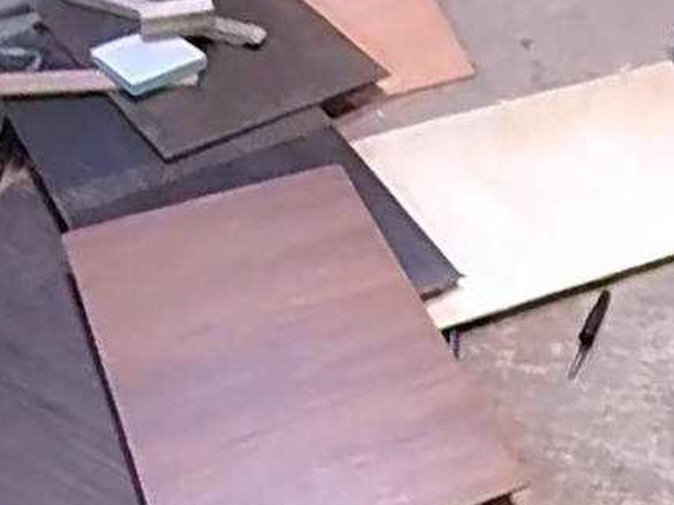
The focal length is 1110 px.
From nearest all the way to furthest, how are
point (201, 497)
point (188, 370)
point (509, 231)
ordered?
point (201, 497), point (188, 370), point (509, 231)

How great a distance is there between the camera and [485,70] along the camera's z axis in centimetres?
80.1

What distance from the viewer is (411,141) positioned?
2.419 ft

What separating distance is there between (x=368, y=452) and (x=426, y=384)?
0.059 m

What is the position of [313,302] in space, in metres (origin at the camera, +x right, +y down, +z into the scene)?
(-0.013, 0.029, 0.634)

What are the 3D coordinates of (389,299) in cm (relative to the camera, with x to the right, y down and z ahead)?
(3.0, 2.7, 63.7)

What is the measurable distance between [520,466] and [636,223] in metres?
0.190

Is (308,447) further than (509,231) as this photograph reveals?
No

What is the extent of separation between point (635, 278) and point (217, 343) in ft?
0.826

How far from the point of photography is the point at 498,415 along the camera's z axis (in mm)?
597

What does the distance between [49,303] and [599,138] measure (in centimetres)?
36.5

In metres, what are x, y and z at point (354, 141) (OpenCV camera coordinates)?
(0.012, -0.072, 0.731)

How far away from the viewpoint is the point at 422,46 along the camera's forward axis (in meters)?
0.812

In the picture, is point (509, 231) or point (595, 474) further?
point (509, 231)

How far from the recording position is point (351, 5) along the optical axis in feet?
2.728

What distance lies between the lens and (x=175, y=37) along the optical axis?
0.779m

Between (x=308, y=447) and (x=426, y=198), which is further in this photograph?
(x=426, y=198)

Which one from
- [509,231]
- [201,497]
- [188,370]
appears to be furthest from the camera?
[509,231]

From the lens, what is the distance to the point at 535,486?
0.568m

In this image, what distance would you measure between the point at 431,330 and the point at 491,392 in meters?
0.049

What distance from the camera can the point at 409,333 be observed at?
62.4cm

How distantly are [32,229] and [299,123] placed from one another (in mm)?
188

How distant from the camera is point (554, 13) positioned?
0.832 metres
